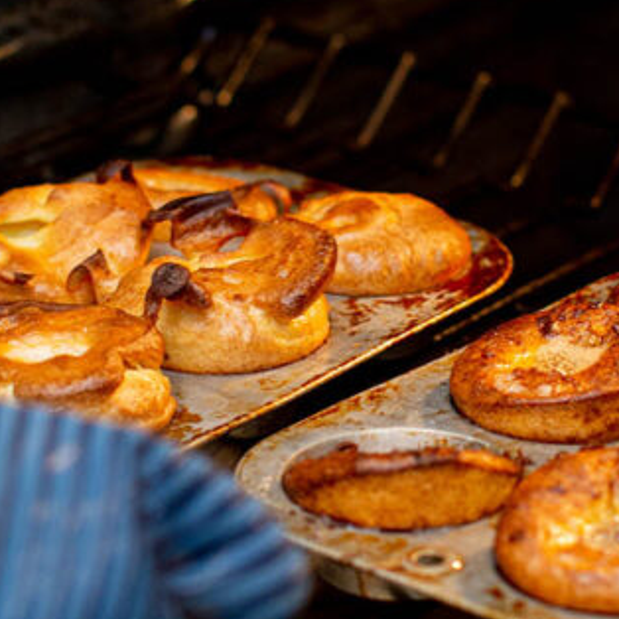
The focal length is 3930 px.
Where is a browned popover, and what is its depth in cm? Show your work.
Location: (403, 483)
Edges: (284, 483), (517, 481)
Apparent span = √((517 - 284)² + (483 - 481)²) = 233 px
Actual span ≈ 7.2 cm
Distance = focal length × actual span / apparent span = 3930 × 7.2 / 233 = 121.4 cm
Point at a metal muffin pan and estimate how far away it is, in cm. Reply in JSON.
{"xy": [298, 375], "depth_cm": 133.8}
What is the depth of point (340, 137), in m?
1.66
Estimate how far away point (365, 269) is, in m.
1.40
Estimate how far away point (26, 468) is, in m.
0.97
